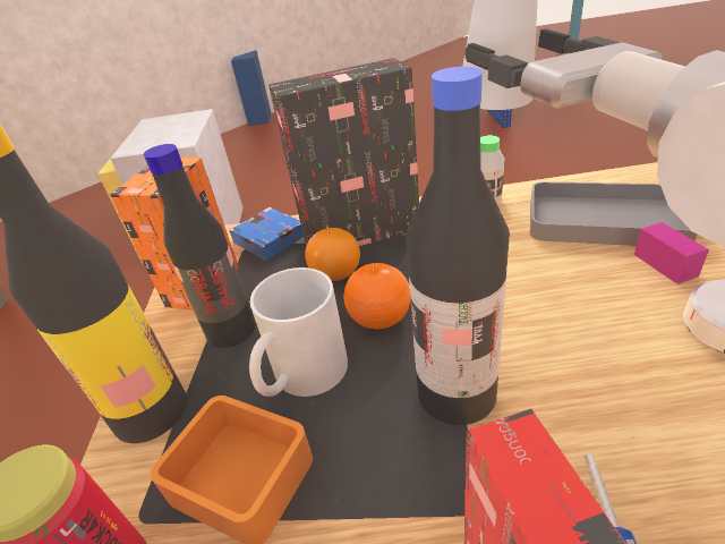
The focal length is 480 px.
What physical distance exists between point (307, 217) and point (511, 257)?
27.4cm

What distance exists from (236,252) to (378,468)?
0.416 meters

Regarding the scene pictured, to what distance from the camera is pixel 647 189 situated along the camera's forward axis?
0.688 m

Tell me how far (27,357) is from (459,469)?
180.0cm

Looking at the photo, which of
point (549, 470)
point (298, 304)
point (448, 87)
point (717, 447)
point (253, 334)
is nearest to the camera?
point (549, 470)

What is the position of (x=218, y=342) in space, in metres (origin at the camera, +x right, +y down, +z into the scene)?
(-0.167, 0.082, 0.557)

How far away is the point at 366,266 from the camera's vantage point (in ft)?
1.770

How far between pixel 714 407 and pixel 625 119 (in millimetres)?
268

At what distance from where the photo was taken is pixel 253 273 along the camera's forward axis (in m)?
0.672

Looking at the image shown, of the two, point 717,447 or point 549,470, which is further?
point 717,447

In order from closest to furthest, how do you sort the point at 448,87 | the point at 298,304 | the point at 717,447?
the point at 448,87
the point at 717,447
the point at 298,304

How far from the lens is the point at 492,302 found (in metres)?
0.361

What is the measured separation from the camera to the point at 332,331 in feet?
1.520

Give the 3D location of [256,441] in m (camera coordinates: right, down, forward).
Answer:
(-0.099, 0.159, 0.453)

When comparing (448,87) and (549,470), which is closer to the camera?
(549,470)

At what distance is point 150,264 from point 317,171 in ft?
0.770

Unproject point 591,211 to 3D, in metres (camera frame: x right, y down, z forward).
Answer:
(0.328, -0.087, 0.690)

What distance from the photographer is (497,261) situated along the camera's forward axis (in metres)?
0.341

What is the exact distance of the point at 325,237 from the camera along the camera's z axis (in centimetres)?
60.3

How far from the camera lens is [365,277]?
52.4 cm

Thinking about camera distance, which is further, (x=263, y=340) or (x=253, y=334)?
(x=253, y=334)

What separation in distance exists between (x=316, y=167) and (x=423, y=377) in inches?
12.06

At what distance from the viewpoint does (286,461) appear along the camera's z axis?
39.0cm
